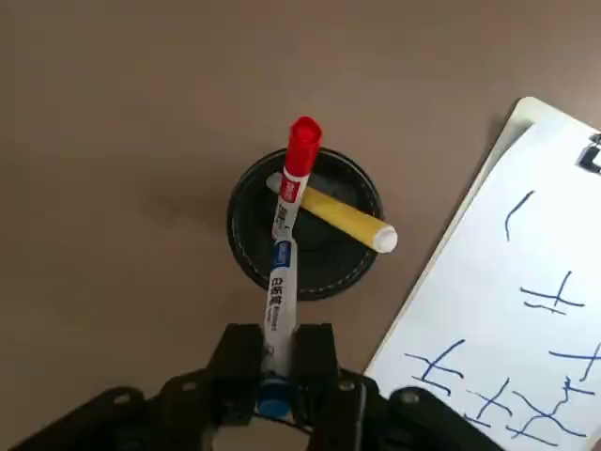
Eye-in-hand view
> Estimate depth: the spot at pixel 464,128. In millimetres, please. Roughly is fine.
About 283 millimetres.
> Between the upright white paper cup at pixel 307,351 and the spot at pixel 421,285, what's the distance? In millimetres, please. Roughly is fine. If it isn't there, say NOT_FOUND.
NOT_FOUND
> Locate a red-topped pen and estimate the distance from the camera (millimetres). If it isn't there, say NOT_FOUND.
303,148, 171 millimetres
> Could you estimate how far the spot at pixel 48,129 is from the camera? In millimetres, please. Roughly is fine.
About 295 millimetres.
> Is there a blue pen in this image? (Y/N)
Y.
